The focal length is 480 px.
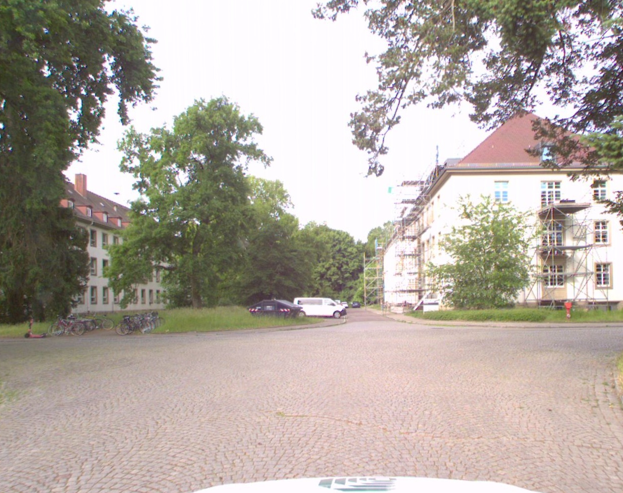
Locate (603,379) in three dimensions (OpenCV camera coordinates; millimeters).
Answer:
(5551, 2484, 8489)

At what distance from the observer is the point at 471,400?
6.88 metres

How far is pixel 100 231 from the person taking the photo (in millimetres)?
64207

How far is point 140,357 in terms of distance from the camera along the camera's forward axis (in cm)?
1455

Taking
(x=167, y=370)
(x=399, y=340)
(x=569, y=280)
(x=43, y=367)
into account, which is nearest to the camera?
(x=167, y=370)

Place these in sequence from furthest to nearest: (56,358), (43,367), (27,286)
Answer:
(27,286) → (56,358) → (43,367)

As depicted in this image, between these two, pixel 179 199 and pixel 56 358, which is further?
pixel 179 199

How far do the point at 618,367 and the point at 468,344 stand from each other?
7584mm

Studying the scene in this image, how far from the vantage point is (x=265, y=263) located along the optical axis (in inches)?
2520

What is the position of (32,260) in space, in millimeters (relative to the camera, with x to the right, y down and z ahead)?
(-17827, 1011, 32692)

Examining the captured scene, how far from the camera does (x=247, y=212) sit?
48.2 metres

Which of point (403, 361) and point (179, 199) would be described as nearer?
point (403, 361)

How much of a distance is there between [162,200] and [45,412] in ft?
141

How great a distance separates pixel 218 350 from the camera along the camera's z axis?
1539 cm

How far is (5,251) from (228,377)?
2760 centimetres

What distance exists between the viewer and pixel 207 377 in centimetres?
979

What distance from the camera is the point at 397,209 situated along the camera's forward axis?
53.0 metres

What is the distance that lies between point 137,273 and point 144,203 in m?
6.67

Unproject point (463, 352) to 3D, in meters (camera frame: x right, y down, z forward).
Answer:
(4.28, 2.94, 12.93)

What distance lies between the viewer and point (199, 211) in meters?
45.9

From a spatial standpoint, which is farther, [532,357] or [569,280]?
[569,280]

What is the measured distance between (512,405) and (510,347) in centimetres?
848

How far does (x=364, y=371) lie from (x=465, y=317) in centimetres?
2246
